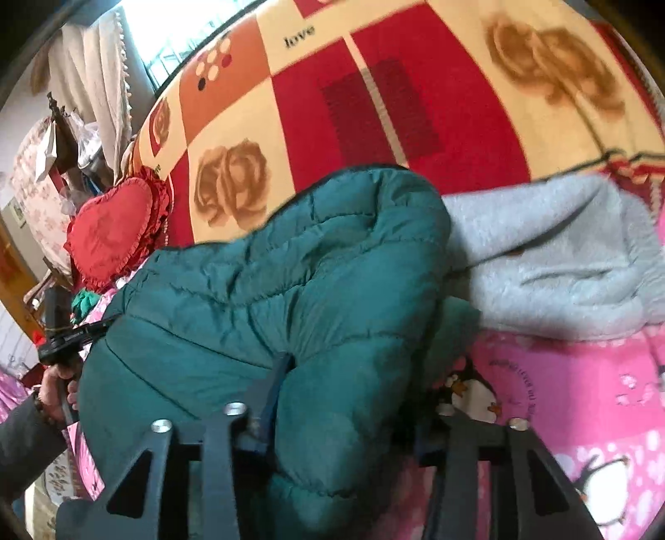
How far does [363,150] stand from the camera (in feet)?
0.851

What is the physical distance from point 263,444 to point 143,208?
0.717 metres

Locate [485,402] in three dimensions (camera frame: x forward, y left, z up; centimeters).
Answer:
(12.2, -8.8, -6.3)

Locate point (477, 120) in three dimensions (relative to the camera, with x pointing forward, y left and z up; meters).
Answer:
(0.187, -0.145, 0.178)

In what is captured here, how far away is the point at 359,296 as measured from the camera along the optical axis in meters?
0.102

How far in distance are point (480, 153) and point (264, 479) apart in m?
0.295

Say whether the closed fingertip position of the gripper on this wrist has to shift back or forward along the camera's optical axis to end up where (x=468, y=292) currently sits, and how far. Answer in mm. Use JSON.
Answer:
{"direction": "forward", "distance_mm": 42}

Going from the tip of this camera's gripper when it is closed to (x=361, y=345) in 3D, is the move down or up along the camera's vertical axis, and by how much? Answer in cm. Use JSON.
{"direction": "up", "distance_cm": 1.9}

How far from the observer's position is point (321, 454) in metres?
0.063

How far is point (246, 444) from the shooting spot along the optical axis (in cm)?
6.5

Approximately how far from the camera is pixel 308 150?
0.950ft

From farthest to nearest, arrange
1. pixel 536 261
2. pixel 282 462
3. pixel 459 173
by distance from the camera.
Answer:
1. pixel 459 173
2. pixel 536 261
3. pixel 282 462

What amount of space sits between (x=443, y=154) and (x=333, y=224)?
6.83 inches

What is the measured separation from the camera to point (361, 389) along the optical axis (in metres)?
0.074

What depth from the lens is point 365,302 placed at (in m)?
0.098

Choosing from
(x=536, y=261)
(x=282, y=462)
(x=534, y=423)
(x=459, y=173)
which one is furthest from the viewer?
(x=459, y=173)

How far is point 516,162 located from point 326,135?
0.724 feet

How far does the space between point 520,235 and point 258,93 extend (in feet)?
1.302

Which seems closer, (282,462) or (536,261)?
(282,462)

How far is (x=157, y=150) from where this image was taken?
469mm

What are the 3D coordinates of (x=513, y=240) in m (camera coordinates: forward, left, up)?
(0.158, -0.135, 0.041)

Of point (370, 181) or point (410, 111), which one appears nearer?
point (370, 181)

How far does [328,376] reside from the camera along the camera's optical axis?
83 mm

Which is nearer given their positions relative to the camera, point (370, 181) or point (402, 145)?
point (370, 181)

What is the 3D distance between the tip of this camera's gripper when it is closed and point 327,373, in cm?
4.6

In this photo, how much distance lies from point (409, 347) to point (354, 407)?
0.030 meters

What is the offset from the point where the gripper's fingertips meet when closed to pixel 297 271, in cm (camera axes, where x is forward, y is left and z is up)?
(1.4, 2.2, 4.9)
